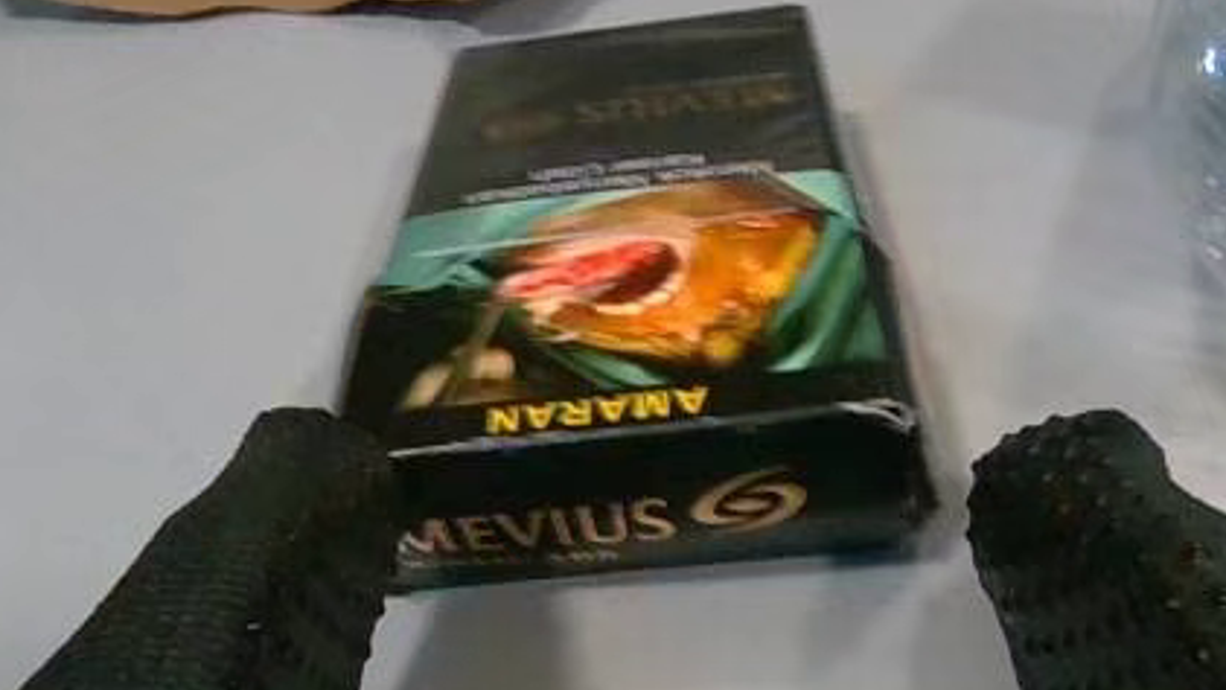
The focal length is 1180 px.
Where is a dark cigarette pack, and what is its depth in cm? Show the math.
Pixel: (630, 356)
Edge pixels: (353, 338), (887, 267)
Size in the image = √((887 - 353)² + (338 - 267)²) = 539 px
Physical size ≈ 5.8 cm
Distance from the camera = focal length × physical size / size in the image = 1180 × 5.8 / 539 = 12.7 cm
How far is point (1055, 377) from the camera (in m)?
0.14
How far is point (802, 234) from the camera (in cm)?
13.1
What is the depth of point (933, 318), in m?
0.15
